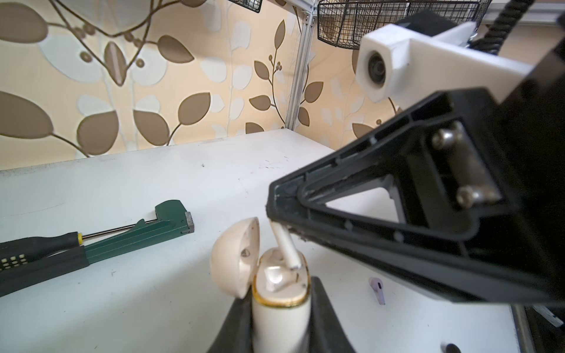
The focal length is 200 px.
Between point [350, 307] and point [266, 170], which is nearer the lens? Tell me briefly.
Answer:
Looking at point [266, 170] and point [350, 307], the camera sits closer to point [350, 307].
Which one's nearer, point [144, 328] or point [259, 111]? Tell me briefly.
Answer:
Comparing point [144, 328] with point [259, 111], the nearer to the camera is point [144, 328].
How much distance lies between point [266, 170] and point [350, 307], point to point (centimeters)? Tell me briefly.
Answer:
The Euclidean distance from point [266, 170] to point [350, 307] measures 32.5 cm.
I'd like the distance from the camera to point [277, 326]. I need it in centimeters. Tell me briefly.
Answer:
The camera is separated from point [277, 326] by 6.2 cm.
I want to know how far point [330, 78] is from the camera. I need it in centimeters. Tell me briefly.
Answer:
From the viewpoint of this photo, point [330, 78] is 73.7 cm away.
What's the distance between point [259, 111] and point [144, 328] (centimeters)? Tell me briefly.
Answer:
Between point [259, 111] and point [144, 328], the distance is 66.0 cm.
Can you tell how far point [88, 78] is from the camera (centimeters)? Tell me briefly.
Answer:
From where the picture was taken, point [88, 78] is about 38.4 cm away.
